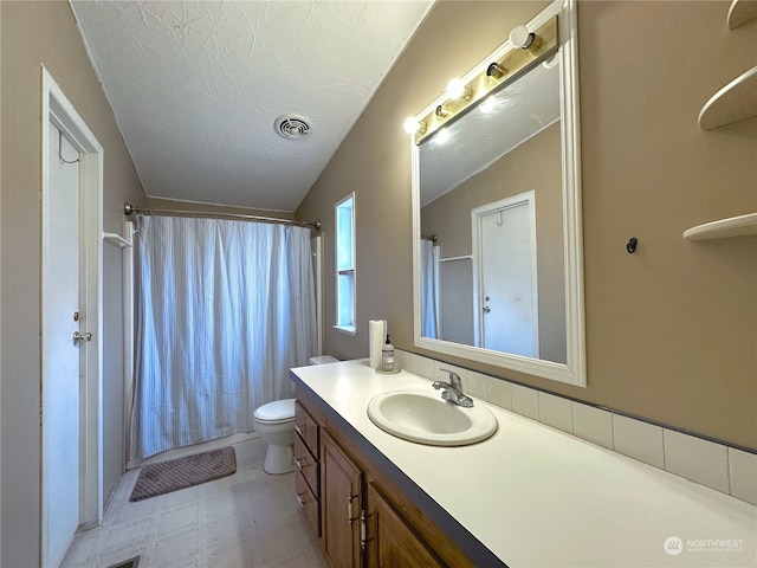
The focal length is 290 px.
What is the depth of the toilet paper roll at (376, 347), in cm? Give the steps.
Endpoints: (377, 320), (377, 368)
Actual span ≈ 26.9 cm
Apparent span = 368 - 320 = 48 px
Depth = focal length * actual span / apparent span = 290 * 26.9 / 48 = 162.5 cm
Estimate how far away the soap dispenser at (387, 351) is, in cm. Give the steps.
Endpoints: (389, 334), (387, 372)
Actual span ≈ 19.5 cm
Apparent span = sqrt((389 - 387)^2 + (372 - 334)^2) = 38 px
Depth = focal length * actual span / apparent span = 290 * 19.5 / 38 = 148.8 cm
